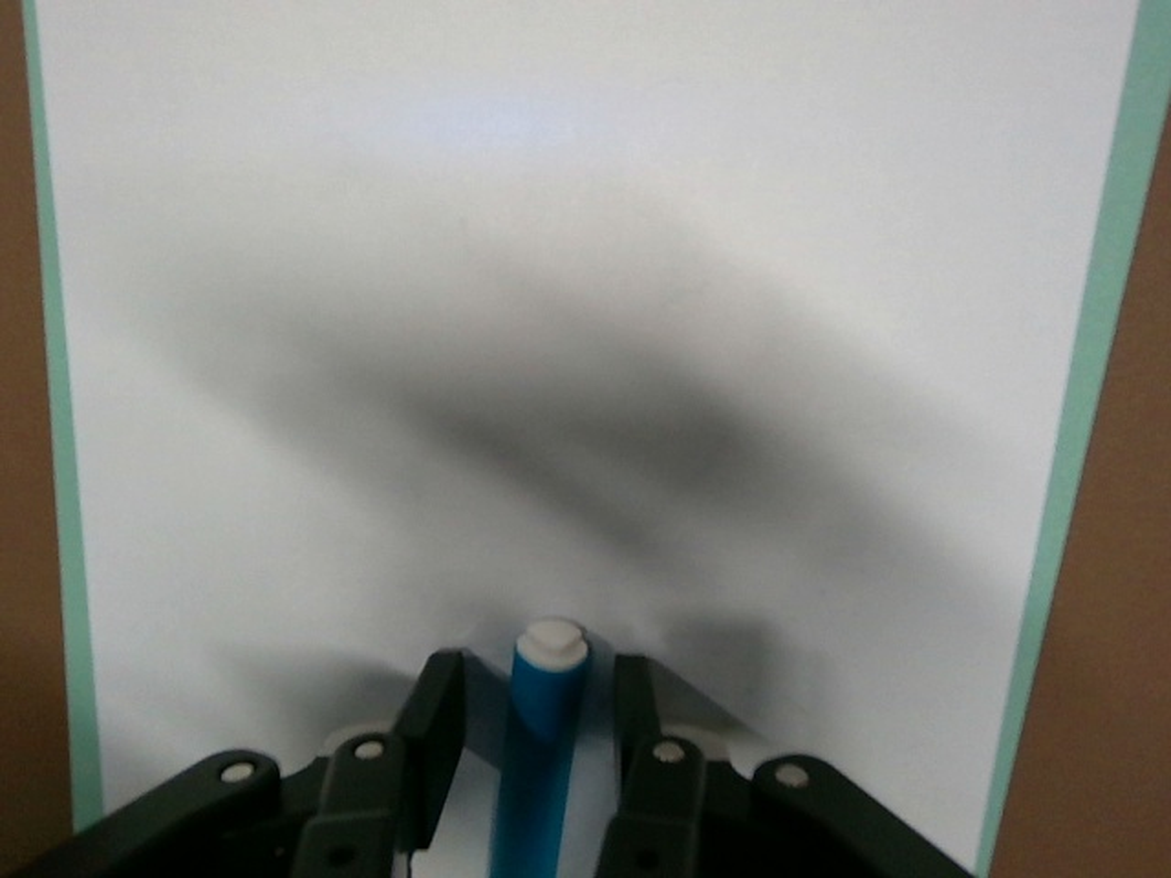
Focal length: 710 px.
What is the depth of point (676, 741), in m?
0.12
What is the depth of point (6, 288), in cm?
15.3
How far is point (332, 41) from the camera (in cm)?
13.9
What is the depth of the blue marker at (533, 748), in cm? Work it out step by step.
Real span ~ 1.5 cm
Endpoints: (506, 745), (572, 753)
Apparent span = sqrt((572 - 506)**2 + (753 - 745)**2) = 66 px
Depth = focal length * real span / apparent span = 710 * 1.5 / 66 = 16.1 cm
